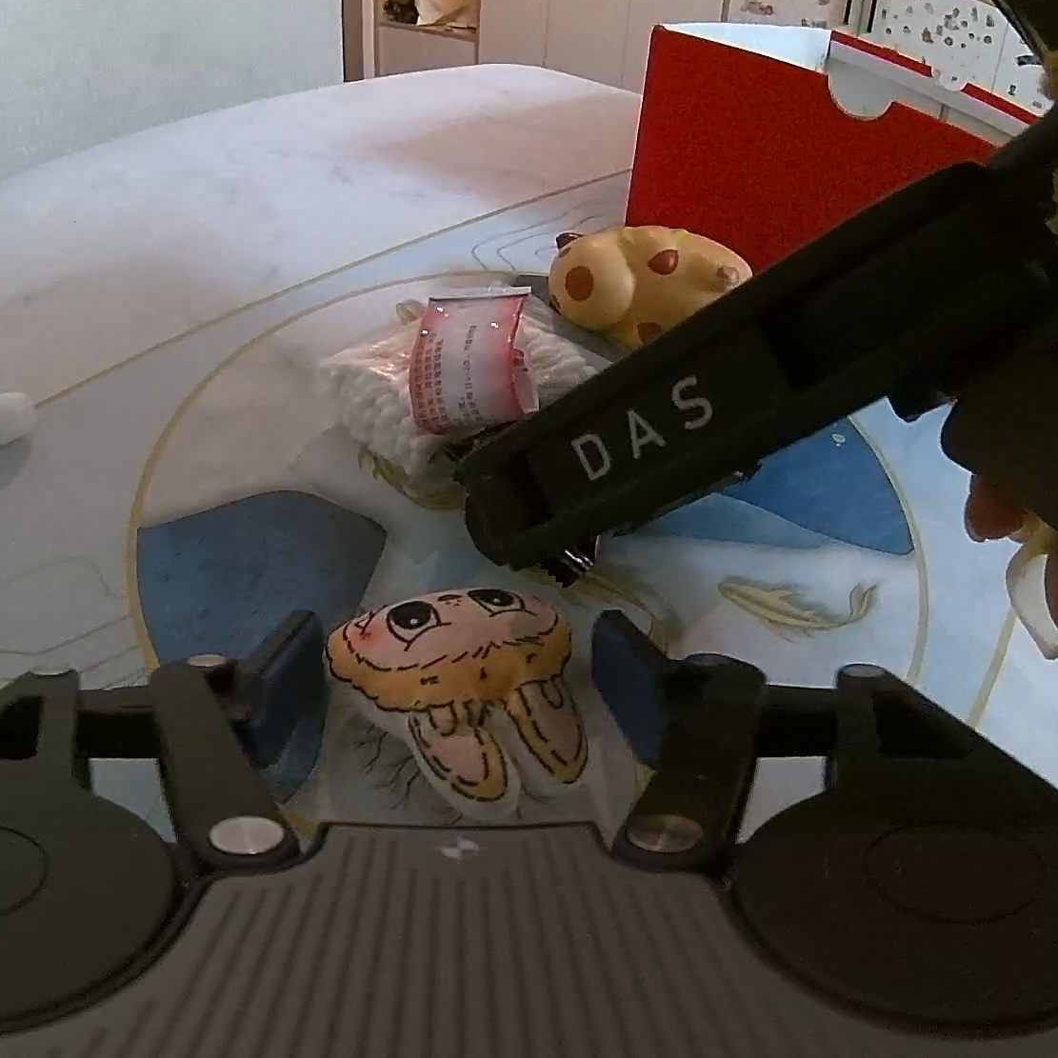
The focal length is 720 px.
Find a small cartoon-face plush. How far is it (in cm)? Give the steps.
Pixel: (462, 673)
Edges: (371, 720), (569, 689)
Apparent size = sqrt((569 - 371)^2 + (720 - 689)^2) = 200 px
Real size: about 3.8 cm
Distance = focal length * real size / apparent size = 720 * 3.8 / 200 = 13.7 cm
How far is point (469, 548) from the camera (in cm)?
18.4
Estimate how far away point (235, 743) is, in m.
0.078
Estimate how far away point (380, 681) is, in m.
0.125
